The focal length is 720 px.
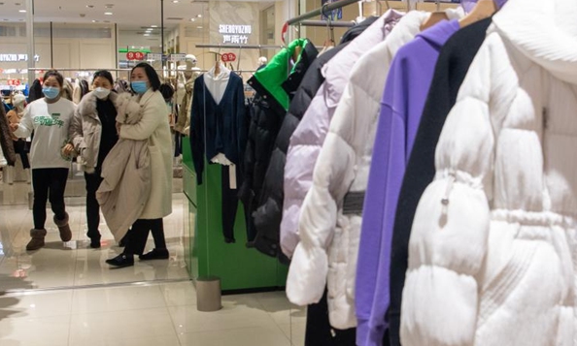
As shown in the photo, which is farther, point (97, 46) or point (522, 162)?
point (97, 46)

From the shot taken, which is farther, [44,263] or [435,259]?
[44,263]

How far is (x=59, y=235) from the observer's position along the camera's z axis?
514 cm

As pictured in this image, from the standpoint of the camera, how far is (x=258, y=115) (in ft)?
11.5

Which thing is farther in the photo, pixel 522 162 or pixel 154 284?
pixel 154 284

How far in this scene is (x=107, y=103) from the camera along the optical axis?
4.94 metres

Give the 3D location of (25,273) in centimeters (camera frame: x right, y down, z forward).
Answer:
(-187, 72, 522)

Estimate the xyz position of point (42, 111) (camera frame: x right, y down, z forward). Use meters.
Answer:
(-1.65, -0.41, 4.91)

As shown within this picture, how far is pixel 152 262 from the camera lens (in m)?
5.38

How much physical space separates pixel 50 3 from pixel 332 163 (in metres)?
3.39

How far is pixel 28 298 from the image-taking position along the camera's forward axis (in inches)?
197

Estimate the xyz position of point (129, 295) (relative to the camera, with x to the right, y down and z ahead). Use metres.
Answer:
(-1.09, 0.84, 5.04)

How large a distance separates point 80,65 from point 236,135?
1.21 metres

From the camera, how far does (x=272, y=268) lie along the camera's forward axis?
4.97 metres

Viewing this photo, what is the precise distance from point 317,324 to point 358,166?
1.91 feet

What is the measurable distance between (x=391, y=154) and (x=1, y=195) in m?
4.01

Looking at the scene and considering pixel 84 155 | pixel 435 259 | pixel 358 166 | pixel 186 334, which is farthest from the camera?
pixel 84 155

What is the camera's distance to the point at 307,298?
78.4 inches

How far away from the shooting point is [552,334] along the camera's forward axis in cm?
134

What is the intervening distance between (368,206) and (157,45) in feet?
11.0

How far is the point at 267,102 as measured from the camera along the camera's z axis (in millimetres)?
3422

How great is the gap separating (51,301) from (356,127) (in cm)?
355

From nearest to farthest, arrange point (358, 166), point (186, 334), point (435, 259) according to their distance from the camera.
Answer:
point (435, 259) < point (358, 166) < point (186, 334)
